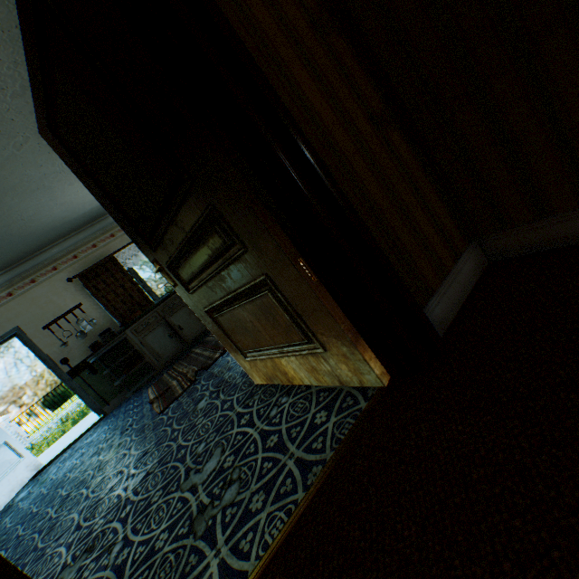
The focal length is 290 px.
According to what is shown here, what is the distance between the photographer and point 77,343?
221 inches

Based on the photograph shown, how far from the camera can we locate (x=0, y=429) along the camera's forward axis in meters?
5.01

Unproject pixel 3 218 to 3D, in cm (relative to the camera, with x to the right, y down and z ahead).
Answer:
(-391, -97, 396)

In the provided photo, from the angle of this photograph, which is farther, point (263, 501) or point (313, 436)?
point (313, 436)

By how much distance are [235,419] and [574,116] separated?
2290 millimetres

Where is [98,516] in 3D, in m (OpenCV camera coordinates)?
(-1.40, 1.66, 2.12)

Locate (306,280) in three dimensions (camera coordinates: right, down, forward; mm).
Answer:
(69, -39, 1198)

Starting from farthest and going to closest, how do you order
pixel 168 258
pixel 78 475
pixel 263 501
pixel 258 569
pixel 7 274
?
1. pixel 7 274
2. pixel 78 475
3. pixel 168 258
4. pixel 263 501
5. pixel 258 569

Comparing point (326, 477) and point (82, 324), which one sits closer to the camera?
point (326, 477)

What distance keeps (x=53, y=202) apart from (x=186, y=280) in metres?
4.07

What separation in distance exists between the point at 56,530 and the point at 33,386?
239 feet

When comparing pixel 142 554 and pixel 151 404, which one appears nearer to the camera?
pixel 142 554

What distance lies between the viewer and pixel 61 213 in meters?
4.83

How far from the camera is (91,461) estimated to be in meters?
3.51

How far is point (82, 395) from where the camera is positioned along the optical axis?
18.3 feet

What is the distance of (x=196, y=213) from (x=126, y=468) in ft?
8.23

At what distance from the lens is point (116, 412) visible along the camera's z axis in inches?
207

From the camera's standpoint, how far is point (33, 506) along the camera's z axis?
11.6 feet

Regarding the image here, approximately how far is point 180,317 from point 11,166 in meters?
3.36

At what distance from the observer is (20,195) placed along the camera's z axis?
379 centimetres

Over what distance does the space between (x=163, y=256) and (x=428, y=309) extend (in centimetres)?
159

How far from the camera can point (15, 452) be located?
4.97 m

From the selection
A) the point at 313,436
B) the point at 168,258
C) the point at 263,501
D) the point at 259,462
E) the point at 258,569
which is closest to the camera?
the point at 258,569
